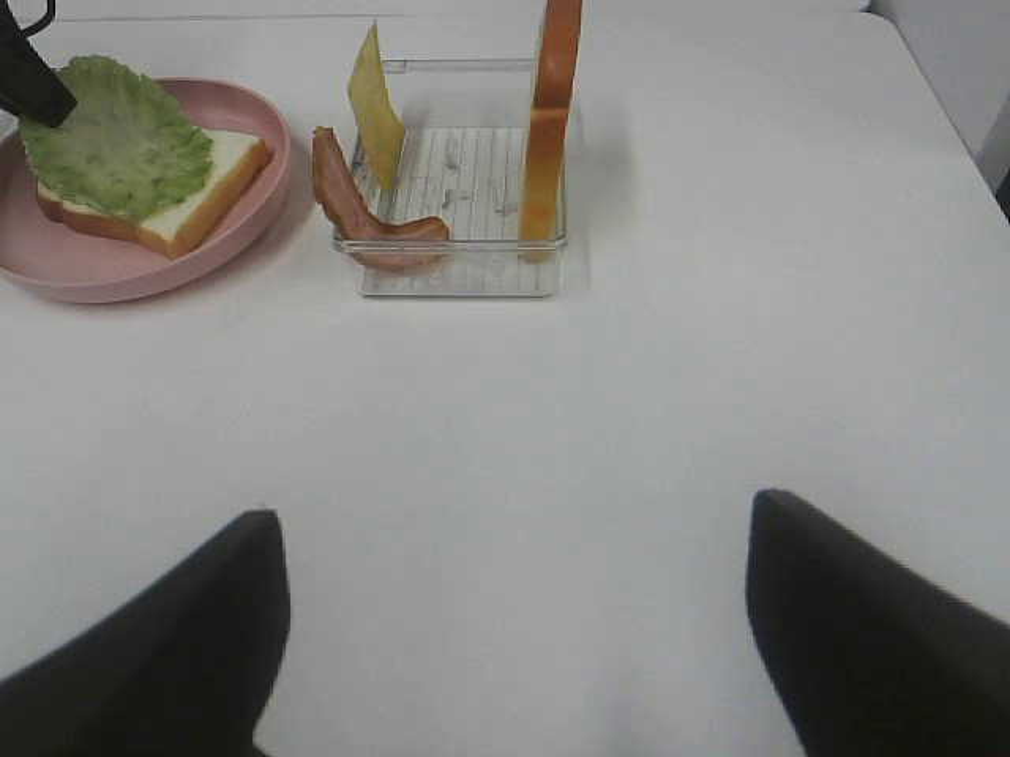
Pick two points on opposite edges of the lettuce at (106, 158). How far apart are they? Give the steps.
Actual size ~ 9.7 cm
Endpoints: (72, 201), (162, 89)
Apparent size = sqrt((162 - 72)**2 + (201 - 89)**2) = 144 px
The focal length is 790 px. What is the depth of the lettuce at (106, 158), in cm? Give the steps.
Distance from the camera = focal length * actual size / apparent size = 790 * 9.7 / 144 = 53.2 cm
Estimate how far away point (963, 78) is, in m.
0.558
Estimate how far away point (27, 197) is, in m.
0.532
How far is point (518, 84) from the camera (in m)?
0.565
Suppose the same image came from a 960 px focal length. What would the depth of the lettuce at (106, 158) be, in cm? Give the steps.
Distance from the camera = focal length * actual size / apparent size = 960 * 9.7 / 144 = 64.7 cm
